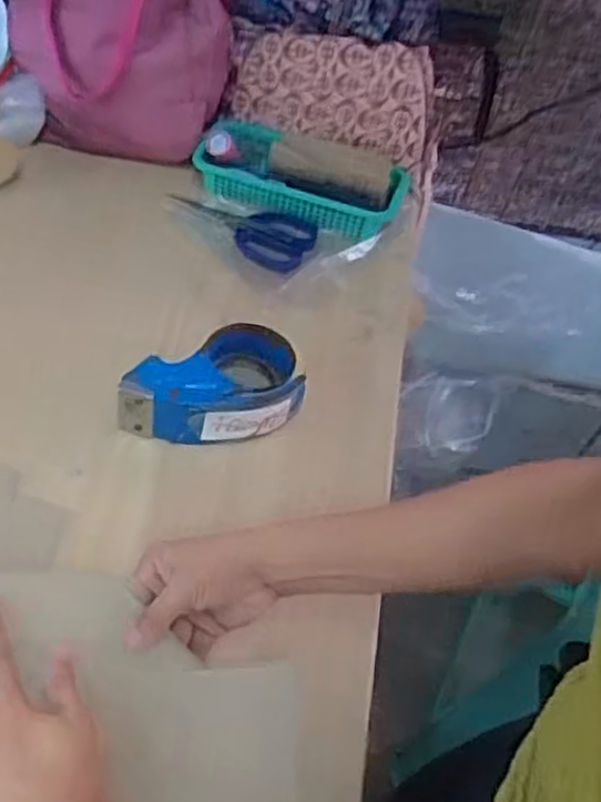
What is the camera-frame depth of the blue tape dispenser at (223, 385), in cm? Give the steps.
Edge pixels: (121, 429), (297, 359)
True size across the view ≈ 17.3 cm
Size in pixels = √((297 - 121)² + (429 - 359)²) = 189 px
Focal length ≈ 770 px
Distance = focal length · true size / size in pixels = 770 · 17.3 / 189 = 70.5 cm
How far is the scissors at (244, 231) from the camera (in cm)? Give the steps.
Edge pixels: (175, 203), (317, 231)
True size across the view ≈ 16.2 cm
Size in pixels = √((317 - 175)² + (231 - 203)²) = 145 px
Distance = focal length · true size / size in pixels = 770 · 16.2 / 145 = 86.0 cm
